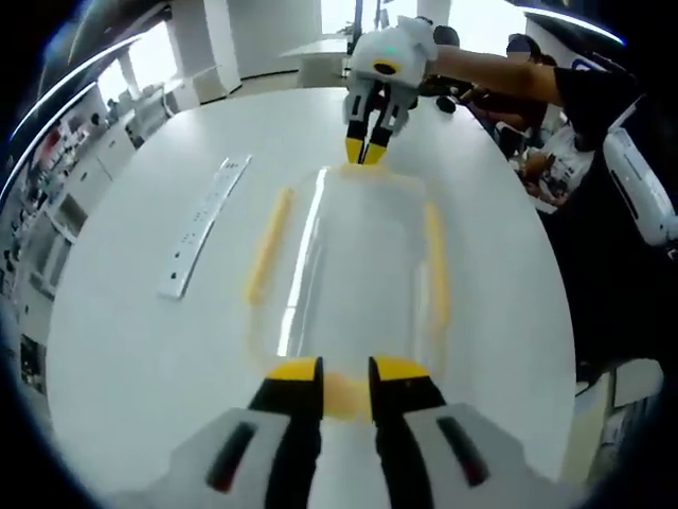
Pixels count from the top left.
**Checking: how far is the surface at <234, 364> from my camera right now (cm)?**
19 cm

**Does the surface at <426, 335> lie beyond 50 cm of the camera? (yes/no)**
no

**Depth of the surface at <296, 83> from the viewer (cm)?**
279 cm

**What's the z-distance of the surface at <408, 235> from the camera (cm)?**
28 cm

